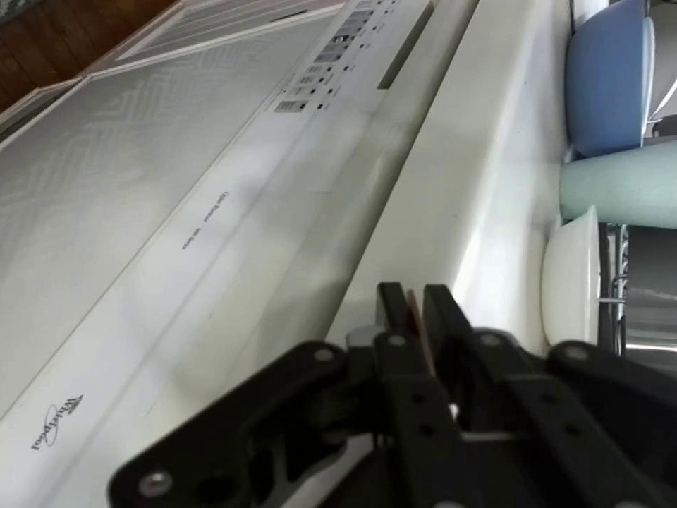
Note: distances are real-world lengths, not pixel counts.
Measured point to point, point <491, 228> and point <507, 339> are 11.4 cm apart.
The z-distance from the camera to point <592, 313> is 34.9 cm.
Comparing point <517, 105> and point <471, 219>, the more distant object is point <517, 105>.
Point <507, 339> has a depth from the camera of 13.0 cm.
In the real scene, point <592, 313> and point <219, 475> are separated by 32.4 cm, point to point.
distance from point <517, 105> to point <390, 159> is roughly 8.3 cm
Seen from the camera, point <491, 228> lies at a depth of 23.7 cm.
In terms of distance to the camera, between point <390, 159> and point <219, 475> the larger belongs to point <390, 159>.
